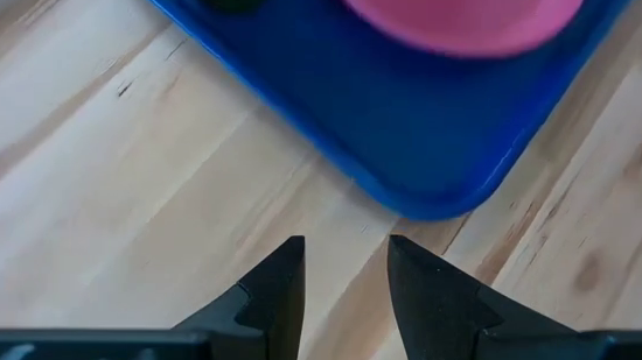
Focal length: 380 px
What's the length of the vector from the spot at pixel (267, 76) to the spot at pixel (500, 122) (cm)?

The 3D distance between the spot at pixel (267, 76) and the spot at pixel (500, 122) comes to 19.2 centimeters.

In this picture, how far from the camera is the spot at pixel (420, 79) (cm)?

The camera sees the spot at pixel (420, 79) at a depth of 30.8 centimeters.

What's the camera depth reading for the spot at pixel (374, 28) (cm)?

In camera coordinates, the spot at pixel (374, 28) has a depth of 30.9 centimeters.

Say how much deeper the spot at pixel (500, 122) sits than the spot at pixel (300, 227). Measure in cm.

The difference in camera distance, the spot at pixel (500, 122) minus the spot at pixel (300, 227), is 4.2 centimeters.

The spot at pixel (565, 183) — depth (cm)?

Measured from the camera, the spot at pixel (565, 183) is 31.9 centimeters away.

In this picture, how far from the camera is the spot at pixel (267, 76) (cm)?

By my estimate, the spot at pixel (267, 76) is 28.1 centimeters from the camera.

